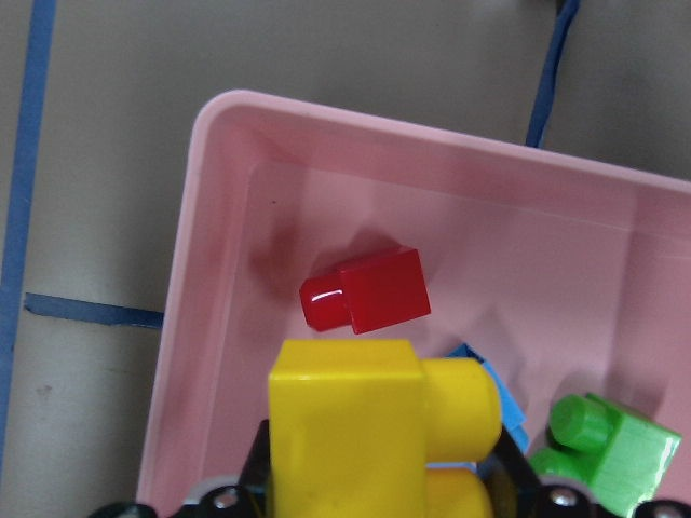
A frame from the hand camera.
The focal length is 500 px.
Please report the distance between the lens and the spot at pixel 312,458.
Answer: 12.4 centimetres
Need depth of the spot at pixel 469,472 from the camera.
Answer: 14.2 centimetres
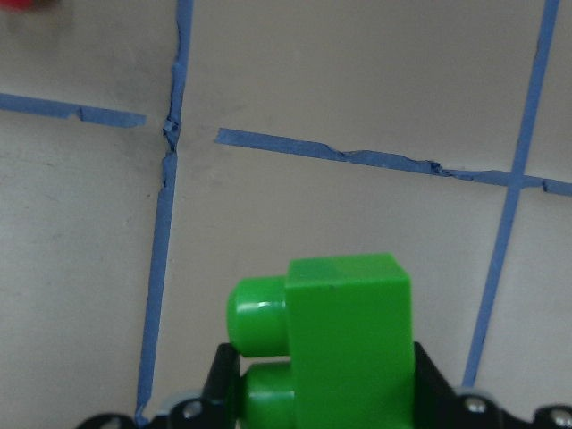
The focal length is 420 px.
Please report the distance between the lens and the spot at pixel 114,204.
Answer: 27.3 centimetres
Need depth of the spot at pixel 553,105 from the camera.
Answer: 28.7 centimetres
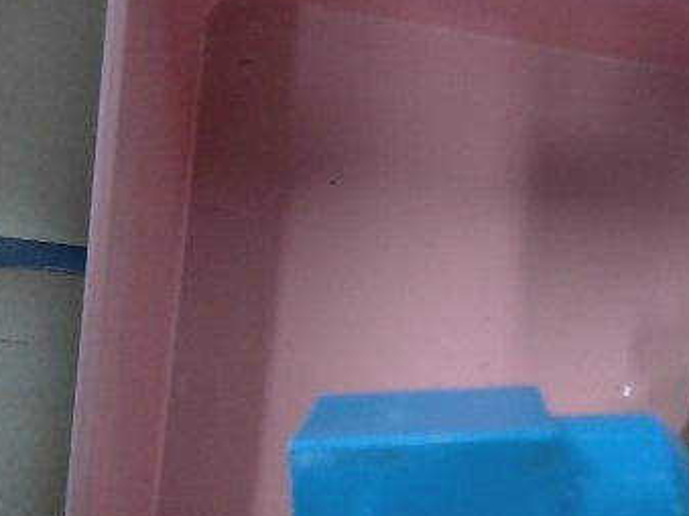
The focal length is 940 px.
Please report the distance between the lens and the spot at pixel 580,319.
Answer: 31.8 centimetres
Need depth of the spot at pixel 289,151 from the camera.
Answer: 30.5 centimetres
